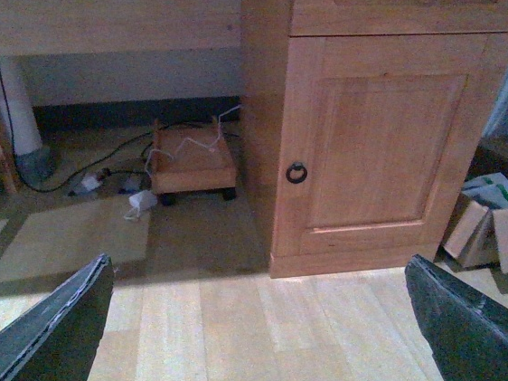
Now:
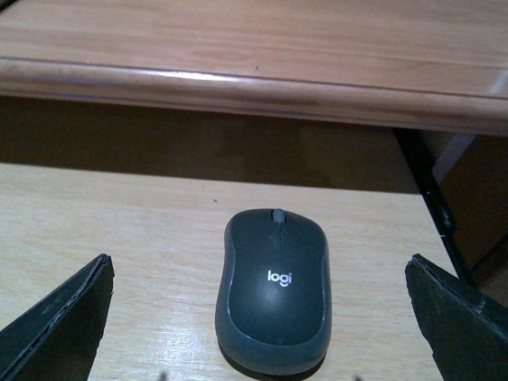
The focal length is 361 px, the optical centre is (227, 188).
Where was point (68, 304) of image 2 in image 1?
on the gripper
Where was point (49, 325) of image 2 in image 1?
on the gripper
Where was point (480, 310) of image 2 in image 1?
on the gripper
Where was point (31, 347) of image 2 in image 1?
on the gripper
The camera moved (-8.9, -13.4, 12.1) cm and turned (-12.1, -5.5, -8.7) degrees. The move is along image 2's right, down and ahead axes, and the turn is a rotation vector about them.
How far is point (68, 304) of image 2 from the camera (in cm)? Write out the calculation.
Match in image 1: it moves with the camera, so can't triangulate
Estimated depth ~ 7.8 cm
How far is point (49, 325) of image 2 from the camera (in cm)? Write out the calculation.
Match in image 1: it moves with the camera, so can't triangulate
Estimated depth ~ 7.2 cm
